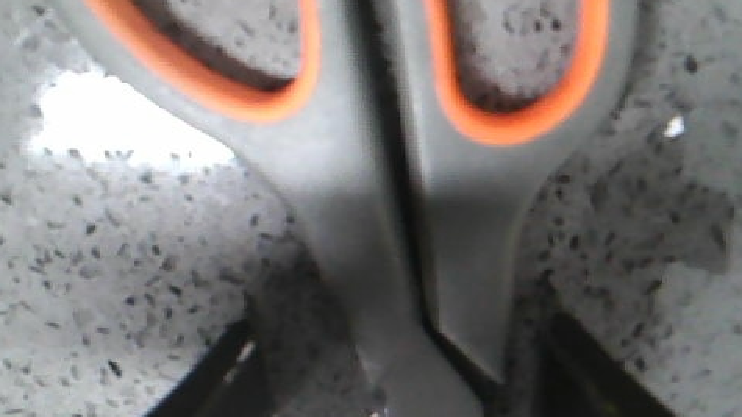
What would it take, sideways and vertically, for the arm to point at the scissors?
0.2 cm to the right; 1.6 cm up
